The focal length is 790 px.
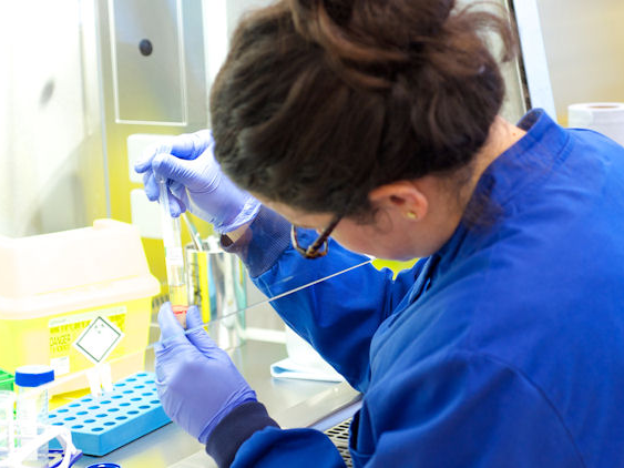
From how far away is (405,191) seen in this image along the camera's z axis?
87 cm

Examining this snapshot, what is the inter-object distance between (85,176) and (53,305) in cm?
71

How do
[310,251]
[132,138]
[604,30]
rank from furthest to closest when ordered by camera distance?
[604,30] > [132,138] > [310,251]

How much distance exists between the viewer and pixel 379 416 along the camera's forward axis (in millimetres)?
899

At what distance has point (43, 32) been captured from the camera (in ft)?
6.48

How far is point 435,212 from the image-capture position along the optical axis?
3.04 feet

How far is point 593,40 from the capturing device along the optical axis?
289 cm

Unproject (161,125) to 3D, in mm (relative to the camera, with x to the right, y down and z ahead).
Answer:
(-347, -249, 1816)

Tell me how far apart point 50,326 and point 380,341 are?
0.66 m

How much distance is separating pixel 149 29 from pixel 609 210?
1.29 meters

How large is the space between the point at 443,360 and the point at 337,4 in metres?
0.39

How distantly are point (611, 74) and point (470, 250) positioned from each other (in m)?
2.34

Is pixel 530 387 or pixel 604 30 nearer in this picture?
pixel 530 387

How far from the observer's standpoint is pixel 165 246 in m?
1.33

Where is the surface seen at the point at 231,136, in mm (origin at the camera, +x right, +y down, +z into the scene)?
(-90, -108, 874)

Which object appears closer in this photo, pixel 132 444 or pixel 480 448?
pixel 480 448

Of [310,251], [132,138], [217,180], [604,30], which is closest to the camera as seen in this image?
[310,251]

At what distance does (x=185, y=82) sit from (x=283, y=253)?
72 centimetres

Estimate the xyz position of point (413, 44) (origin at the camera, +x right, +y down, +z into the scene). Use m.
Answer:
(0.11, -0.20, 0.83)

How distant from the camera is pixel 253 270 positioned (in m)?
1.34

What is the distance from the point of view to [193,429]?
118 centimetres

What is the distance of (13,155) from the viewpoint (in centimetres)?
193

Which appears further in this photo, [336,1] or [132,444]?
[132,444]
